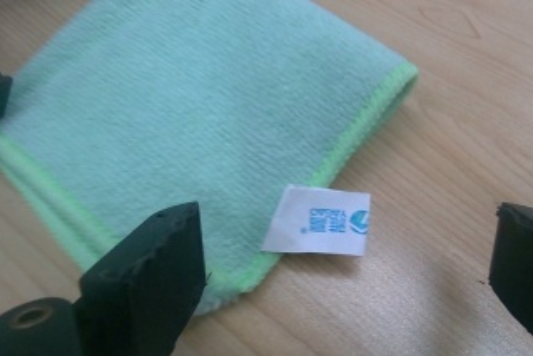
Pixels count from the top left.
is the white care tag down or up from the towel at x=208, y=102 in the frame Down.
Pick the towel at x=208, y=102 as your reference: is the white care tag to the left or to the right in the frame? Right.
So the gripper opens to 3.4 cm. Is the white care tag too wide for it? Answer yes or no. No.
